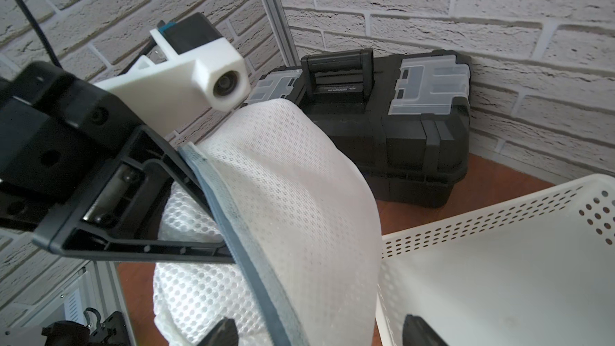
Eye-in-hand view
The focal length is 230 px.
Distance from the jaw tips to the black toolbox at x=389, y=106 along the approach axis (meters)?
0.307 m
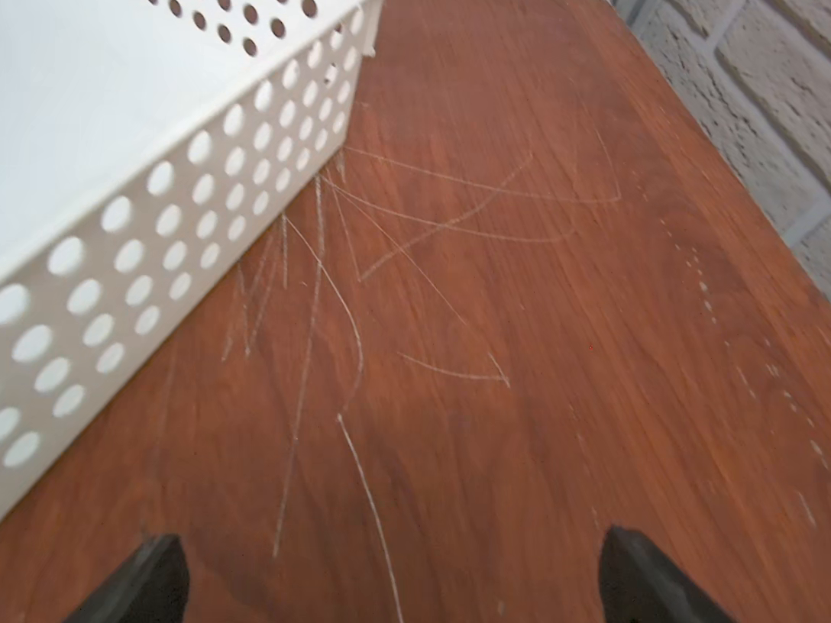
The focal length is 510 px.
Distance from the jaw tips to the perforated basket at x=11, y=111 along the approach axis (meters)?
0.156 m
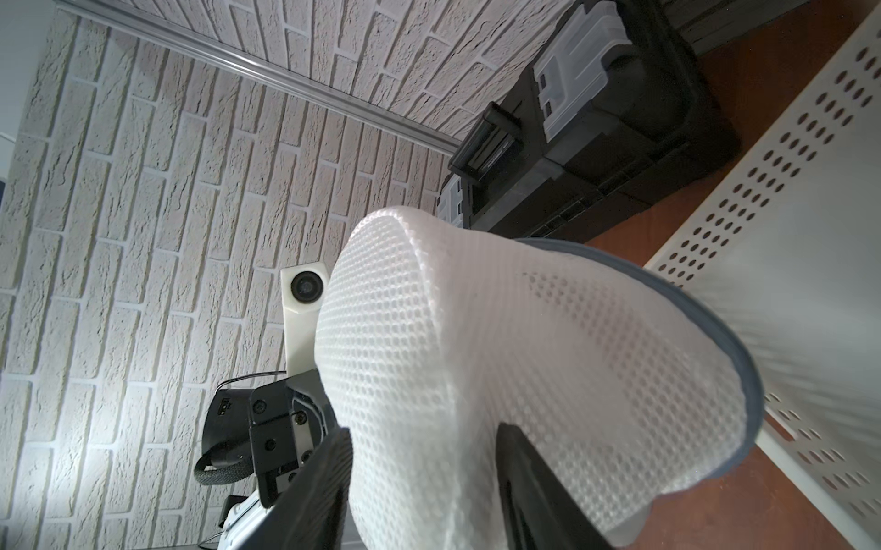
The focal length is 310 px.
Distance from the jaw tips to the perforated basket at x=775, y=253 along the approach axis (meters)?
0.211 m
